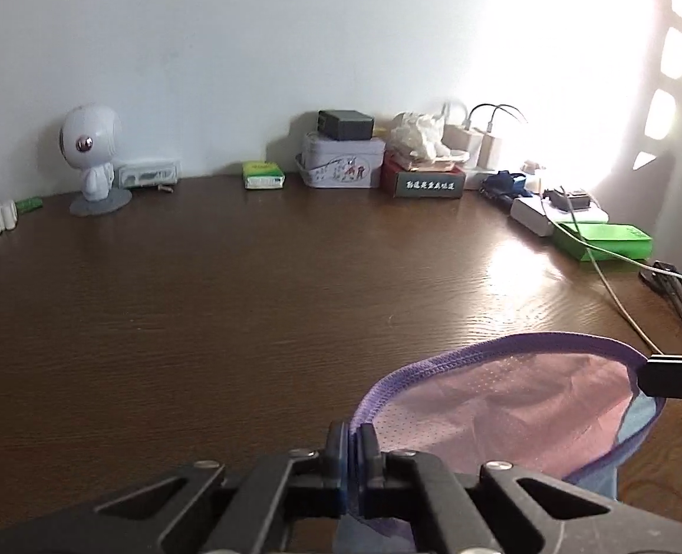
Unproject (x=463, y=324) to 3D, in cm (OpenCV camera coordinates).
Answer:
(10.1, 3.8, 34.9)

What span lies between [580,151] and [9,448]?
3.038 feet

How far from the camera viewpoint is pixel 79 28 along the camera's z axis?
44.2cm

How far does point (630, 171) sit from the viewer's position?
2.577 feet

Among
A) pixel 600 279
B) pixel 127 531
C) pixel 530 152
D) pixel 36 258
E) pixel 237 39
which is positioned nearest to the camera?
pixel 127 531

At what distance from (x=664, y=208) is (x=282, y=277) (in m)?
0.999

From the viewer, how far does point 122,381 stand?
0.867ft

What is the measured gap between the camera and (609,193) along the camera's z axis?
803 mm

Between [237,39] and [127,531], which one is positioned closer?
[127,531]

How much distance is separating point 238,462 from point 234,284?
0.591ft

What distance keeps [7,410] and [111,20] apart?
0.494 metres

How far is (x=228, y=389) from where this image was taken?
0.270m

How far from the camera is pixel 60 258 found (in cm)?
39.1

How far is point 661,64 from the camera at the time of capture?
655mm

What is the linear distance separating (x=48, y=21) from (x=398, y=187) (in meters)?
0.545

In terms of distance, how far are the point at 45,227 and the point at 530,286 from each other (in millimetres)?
562

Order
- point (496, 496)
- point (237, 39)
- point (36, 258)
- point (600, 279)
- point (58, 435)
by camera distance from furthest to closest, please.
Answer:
point (237, 39) > point (600, 279) > point (36, 258) > point (58, 435) > point (496, 496)

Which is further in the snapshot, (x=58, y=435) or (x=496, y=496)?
(x=58, y=435)

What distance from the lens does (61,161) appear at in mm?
527

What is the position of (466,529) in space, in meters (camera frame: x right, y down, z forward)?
(0.021, 0.042, 0.063)

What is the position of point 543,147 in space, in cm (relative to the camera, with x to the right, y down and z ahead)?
(36.1, -24.4, 71.3)

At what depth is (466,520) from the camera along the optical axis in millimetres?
66

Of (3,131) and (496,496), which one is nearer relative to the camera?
(496,496)
